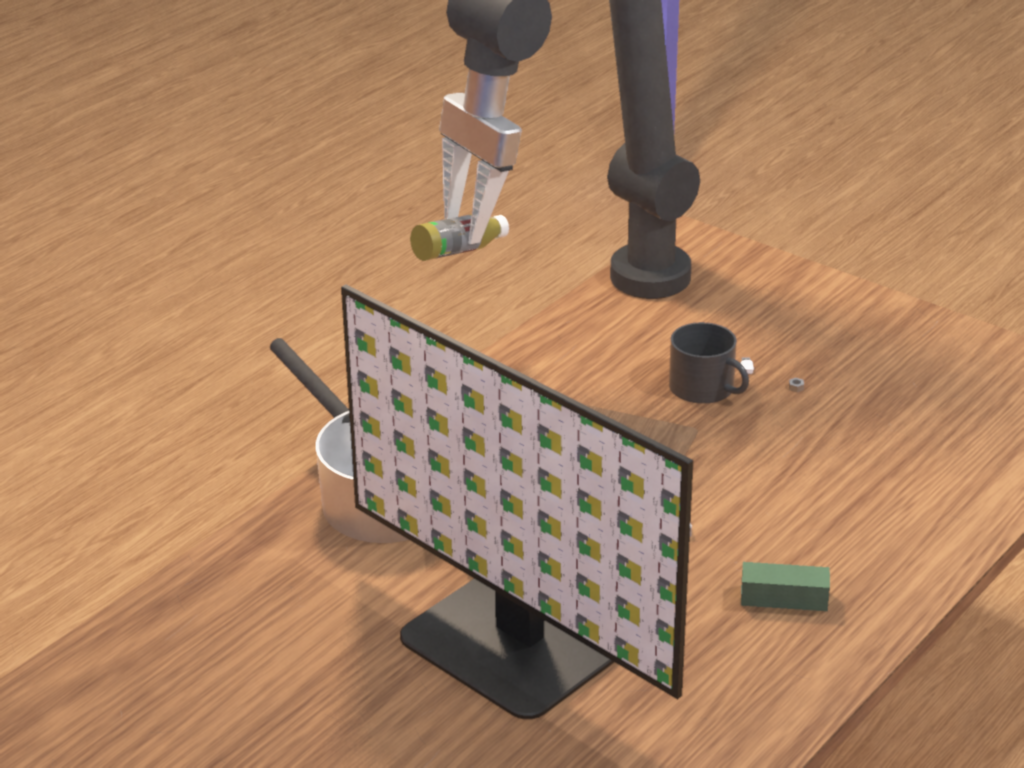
<question>Please determine how far apart the mug at column 704, row 363 and the bottle at column 452, row 236 are. Measure in feet.</question>
<answer>Roughly 1.2 feet</answer>
<question>The mug at column 704, row 363: how much farther than the monitor at column 518, row 515 (feet)?</question>
<answer>Roughly 1.7 feet</answer>
<question>What depth does the camera see the bottle at column 452, row 236 at (feet)?</question>
<answer>Roughly 8.9 feet</answer>
<question>Camera-to-block at column 785, row 586 range (feet)?</question>
<answer>Roughly 7.9 feet</answer>
<question>Who's farther from the camera here, the point at column 662, row 154 or the point at column 120, row 283?</question>
<answer>The point at column 120, row 283</answer>
<question>Is the point at column 604, row 75 further away from the camera than the point at column 615, row 473?</question>
<answer>Yes</answer>
<question>How far does the monitor at column 518, row 515 sit from the point at column 922, row 180 (feet)?</question>
<answer>Roughly 8.7 feet</answer>
